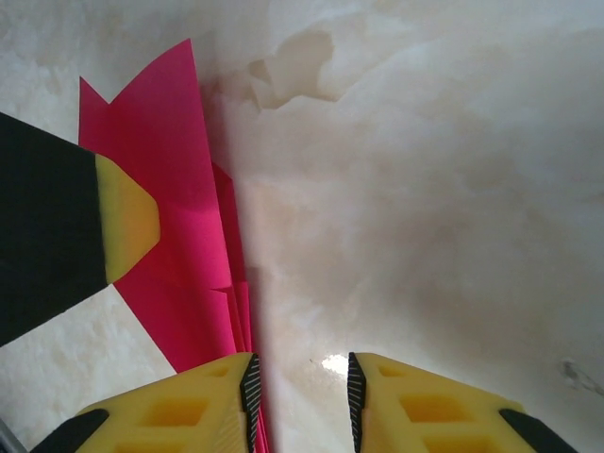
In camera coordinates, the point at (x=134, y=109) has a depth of 171 mm.
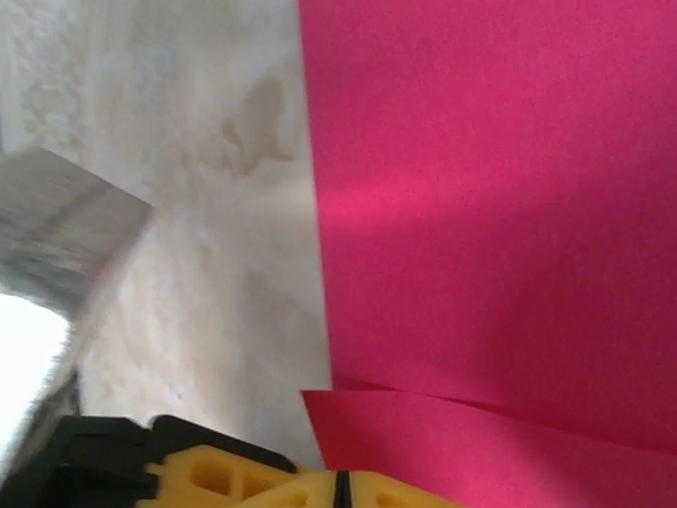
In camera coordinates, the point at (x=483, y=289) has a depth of 107 mm.
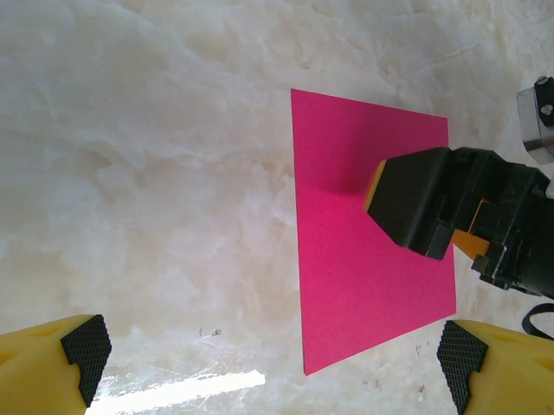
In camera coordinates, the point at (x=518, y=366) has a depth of 66 mm.
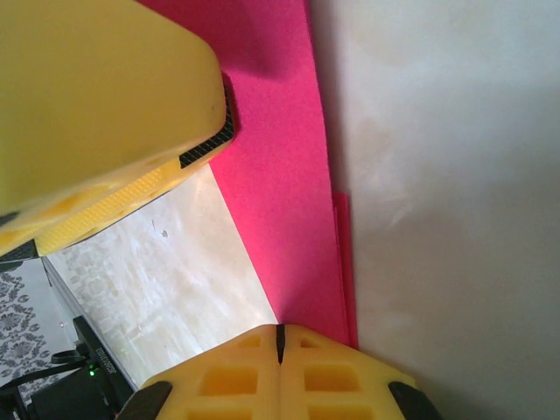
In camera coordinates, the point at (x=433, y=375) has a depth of 65 mm.
